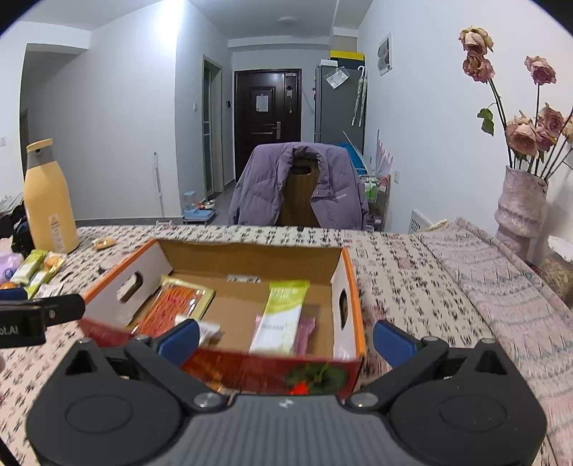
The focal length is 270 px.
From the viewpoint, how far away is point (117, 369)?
0.236ft

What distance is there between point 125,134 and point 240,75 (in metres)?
2.56

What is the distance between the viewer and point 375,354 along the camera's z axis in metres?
0.30

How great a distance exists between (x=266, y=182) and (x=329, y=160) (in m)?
0.29

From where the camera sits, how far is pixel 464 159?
86.1cm

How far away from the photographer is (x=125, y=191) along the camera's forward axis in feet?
8.62

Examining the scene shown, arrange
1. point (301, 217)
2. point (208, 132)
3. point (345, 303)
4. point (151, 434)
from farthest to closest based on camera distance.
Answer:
point (208, 132) → point (301, 217) → point (345, 303) → point (151, 434)

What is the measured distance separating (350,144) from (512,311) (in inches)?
95.47

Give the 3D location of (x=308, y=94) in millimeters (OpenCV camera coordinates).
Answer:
(356, -2831, 3953)

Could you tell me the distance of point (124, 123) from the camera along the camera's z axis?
2.26 m

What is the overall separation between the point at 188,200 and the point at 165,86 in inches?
53.62

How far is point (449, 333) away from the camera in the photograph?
1.061ft

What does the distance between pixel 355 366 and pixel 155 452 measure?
20.5cm

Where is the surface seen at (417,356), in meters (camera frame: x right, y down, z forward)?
(0.041, 0.031, 0.073)

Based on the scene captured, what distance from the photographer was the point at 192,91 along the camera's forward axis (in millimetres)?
2554

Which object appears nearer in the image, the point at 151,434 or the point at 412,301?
the point at 151,434

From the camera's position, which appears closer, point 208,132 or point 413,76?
point 413,76

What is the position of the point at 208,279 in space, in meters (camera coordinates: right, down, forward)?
(-0.136, 0.035, 0.445)

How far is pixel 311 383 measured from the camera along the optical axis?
22.8 cm

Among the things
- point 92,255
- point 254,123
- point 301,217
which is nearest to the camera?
point 92,255

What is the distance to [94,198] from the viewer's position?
104.39 inches

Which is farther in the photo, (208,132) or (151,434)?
(208,132)

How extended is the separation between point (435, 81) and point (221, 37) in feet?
12.17
